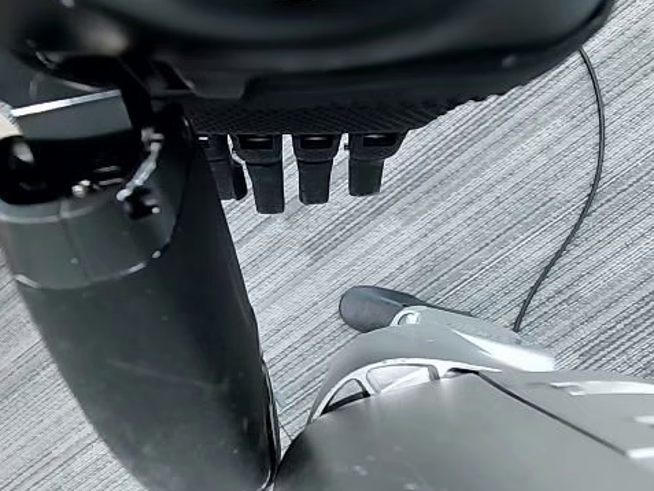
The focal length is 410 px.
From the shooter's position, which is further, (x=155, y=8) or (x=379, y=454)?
(x=379, y=454)

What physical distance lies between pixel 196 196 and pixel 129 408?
0.038 meters

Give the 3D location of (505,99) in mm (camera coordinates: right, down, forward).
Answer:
(227, -188, 559)

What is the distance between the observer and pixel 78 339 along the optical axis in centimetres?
5.6

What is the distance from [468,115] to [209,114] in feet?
1.810

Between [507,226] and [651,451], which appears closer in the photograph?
[651,451]

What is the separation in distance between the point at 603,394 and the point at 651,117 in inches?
23.81

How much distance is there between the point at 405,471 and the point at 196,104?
0.074 meters

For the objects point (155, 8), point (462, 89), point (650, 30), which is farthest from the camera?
point (650, 30)

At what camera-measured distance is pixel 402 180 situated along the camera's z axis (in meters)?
0.565

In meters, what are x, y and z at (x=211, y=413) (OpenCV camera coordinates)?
(-0.021, 0.031, 0.074)

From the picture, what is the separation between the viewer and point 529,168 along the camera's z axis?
560 mm

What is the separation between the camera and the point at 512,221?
1.837ft

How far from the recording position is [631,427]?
3.24 inches

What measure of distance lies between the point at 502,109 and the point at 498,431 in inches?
21.79

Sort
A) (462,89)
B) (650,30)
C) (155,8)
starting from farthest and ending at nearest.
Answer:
(650,30) > (462,89) > (155,8)

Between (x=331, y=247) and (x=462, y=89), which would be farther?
(x=331, y=247)

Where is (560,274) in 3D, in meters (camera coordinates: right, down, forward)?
(0.292, 0.037, 0.563)

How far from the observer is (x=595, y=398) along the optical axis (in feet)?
0.309

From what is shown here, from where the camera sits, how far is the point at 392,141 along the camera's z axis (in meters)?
0.114

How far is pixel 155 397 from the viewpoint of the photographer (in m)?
0.066

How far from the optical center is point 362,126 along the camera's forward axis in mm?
80

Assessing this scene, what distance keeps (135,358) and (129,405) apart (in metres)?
0.012
